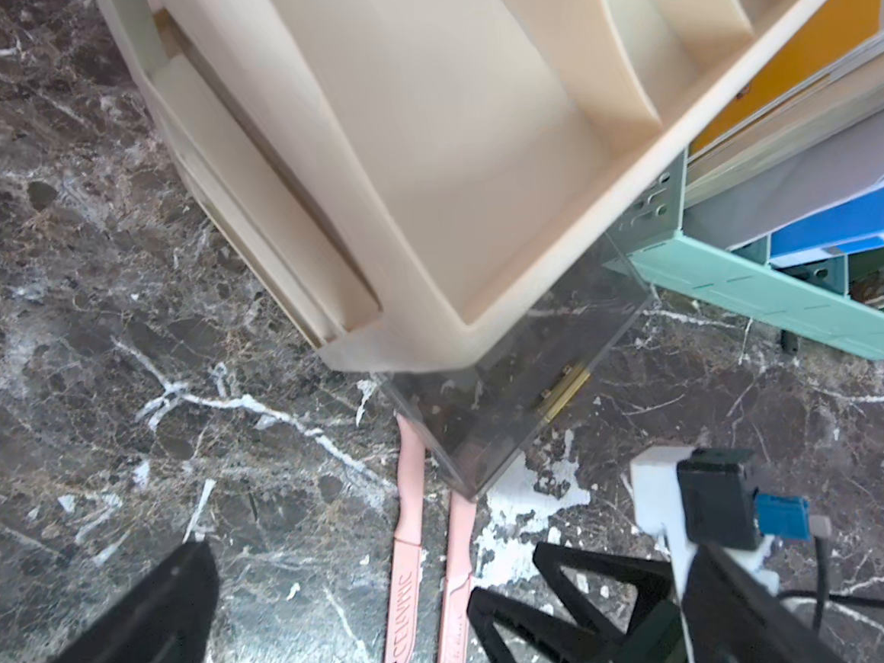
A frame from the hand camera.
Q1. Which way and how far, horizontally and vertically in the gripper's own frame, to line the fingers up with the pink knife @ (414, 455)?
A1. left: 2.2 centimeters; down: 17.8 centimeters

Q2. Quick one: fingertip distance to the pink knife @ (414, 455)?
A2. 27.5 centimeters

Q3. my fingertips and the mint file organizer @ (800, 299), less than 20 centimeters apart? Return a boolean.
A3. false

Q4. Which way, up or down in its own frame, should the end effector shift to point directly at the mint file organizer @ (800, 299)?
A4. down

